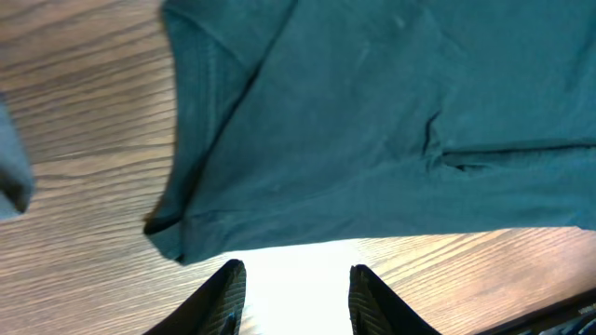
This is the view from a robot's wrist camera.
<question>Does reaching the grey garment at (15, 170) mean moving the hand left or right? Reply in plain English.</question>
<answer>Relative to the gripper, the grey garment at (15, 170) is on the left.</answer>
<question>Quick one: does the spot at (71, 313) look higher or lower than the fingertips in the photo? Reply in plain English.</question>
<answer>The spot at (71, 313) is lower in the photo.</answer>
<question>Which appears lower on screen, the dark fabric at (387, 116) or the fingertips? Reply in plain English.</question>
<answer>The fingertips are lower in the picture.</answer>
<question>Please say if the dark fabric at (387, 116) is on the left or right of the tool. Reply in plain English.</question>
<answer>In this image, the dark fabric at (387, 116) sits on the gripper's right.</answer>
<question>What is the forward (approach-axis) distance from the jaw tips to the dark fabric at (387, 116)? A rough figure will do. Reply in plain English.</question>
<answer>The along-axis distance from the fingertips to the dark fabric at (387, 116) works out to 15 centimetres.</answer>
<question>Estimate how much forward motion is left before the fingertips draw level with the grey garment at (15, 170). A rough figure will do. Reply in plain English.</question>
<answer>In the pointing direction, the distance still to close between the jaws and the grey garment at (15, 170) is 8 centimetres.</answer>
